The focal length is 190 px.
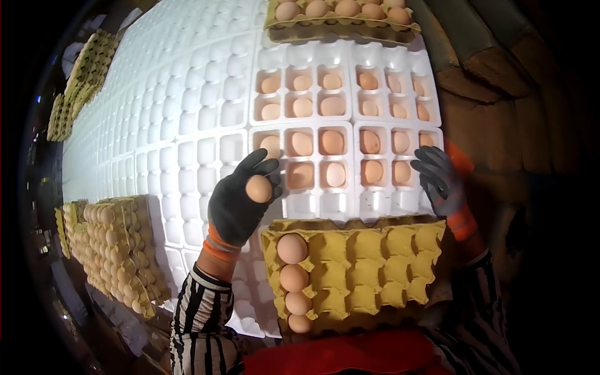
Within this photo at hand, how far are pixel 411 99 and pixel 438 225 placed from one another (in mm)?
237

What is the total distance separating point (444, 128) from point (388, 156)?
3.705 ft

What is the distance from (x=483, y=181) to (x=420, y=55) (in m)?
1.177

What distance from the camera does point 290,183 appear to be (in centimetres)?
34.9

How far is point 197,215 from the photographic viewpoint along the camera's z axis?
342 millimetres

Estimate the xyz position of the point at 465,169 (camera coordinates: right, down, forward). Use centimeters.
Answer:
(103.2, -15.8, 106.3)

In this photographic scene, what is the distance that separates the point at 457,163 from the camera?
109.4 centimetres

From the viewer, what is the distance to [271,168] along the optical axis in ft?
0.975

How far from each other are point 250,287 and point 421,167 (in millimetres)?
404

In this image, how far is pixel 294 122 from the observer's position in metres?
0.316

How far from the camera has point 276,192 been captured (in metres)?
0.285

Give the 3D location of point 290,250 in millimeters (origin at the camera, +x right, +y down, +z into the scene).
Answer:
(-38, 76, 242)

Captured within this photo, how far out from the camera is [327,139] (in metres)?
0.337

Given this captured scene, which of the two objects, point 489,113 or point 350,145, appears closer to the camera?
point 350,145

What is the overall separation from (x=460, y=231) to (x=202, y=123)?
53.4 cm

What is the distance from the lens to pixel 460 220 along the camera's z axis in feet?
0.874

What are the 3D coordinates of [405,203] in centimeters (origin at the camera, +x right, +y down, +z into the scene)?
(18.2, 2.4, 37.6)

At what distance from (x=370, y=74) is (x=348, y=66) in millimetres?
48

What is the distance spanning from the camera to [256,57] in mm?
305

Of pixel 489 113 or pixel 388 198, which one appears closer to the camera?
pixel 388 198
